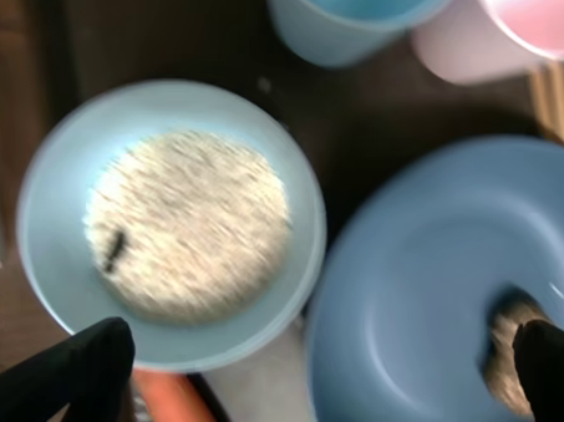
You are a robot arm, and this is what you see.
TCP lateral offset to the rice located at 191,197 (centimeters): 7 to the left
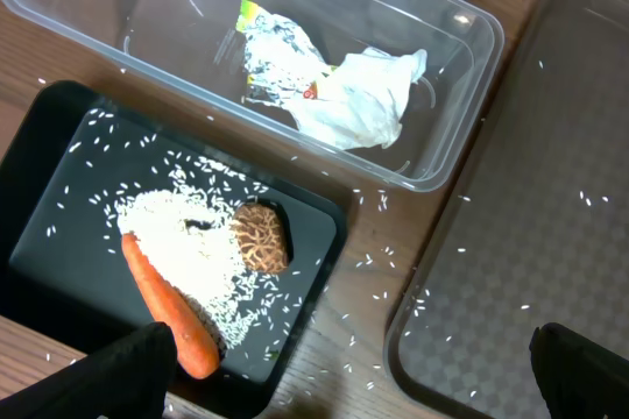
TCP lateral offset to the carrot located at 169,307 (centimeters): 16 to the left
